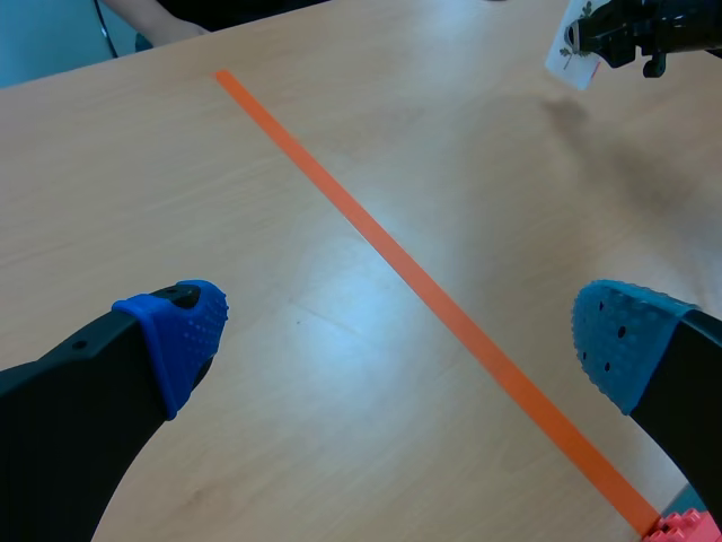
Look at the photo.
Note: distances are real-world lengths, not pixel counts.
The point at (615, 104) and the point at (225, 145) sit about 0.460 m from each other.
From the lens, the point at (225, 145) is about 0.454 m away.
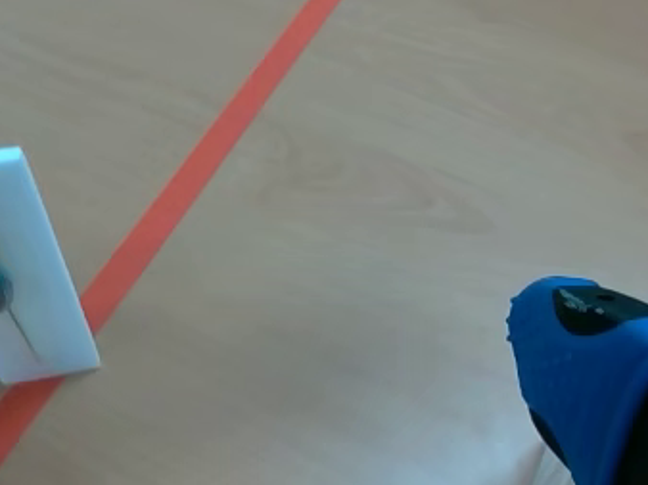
The point at (4, 246) and the point at (340, 405) sit about 0.167 m from each other.
From the lens, the point at (296, 277) is about 0.390 m away.
